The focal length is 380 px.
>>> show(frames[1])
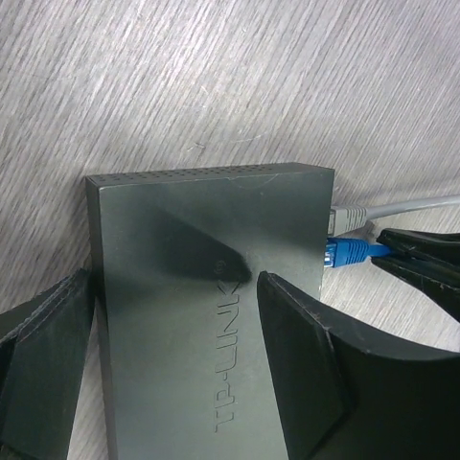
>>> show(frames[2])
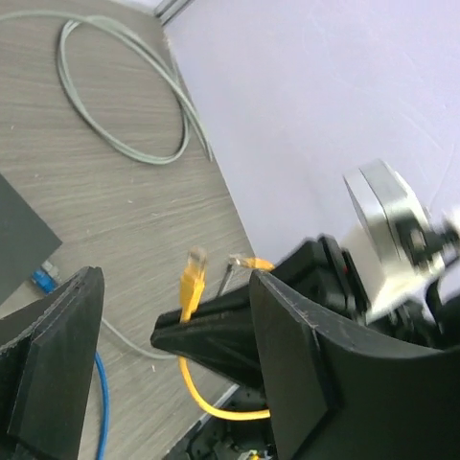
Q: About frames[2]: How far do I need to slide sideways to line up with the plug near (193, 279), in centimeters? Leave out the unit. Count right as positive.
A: 0.8
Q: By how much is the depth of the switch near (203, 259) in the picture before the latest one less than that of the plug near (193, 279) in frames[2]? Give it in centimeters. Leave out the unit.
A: 8.4
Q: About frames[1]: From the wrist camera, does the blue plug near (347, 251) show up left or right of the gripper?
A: right
